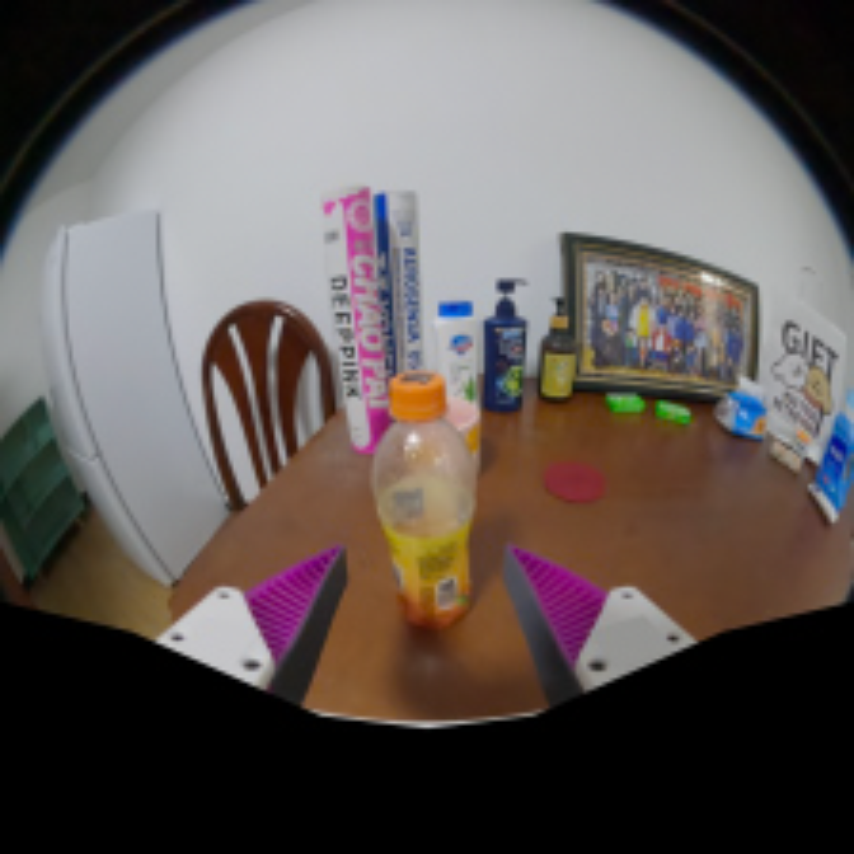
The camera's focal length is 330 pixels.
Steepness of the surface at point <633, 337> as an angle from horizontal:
79°
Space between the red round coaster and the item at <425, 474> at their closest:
20.5cm
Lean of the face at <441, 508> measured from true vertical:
5°
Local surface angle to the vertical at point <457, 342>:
1°
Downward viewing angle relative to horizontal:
28°
